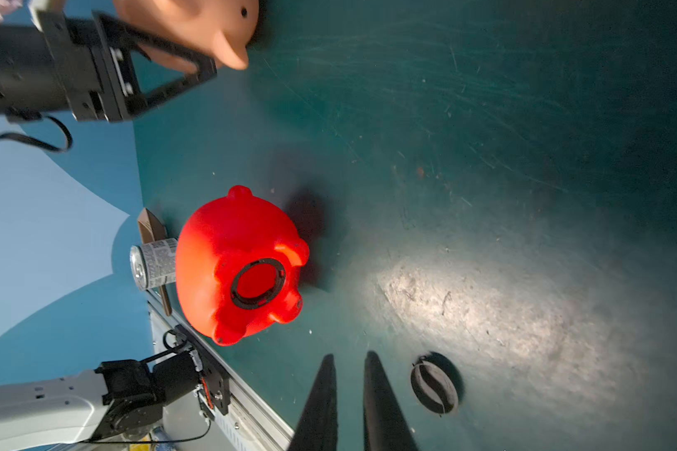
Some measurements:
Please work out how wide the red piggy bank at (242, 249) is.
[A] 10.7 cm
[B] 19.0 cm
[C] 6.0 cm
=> A
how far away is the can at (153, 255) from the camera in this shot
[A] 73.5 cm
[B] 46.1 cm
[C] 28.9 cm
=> B
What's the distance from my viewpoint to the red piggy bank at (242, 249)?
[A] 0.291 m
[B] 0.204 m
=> B
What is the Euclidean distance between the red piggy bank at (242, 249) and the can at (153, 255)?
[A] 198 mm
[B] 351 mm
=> B
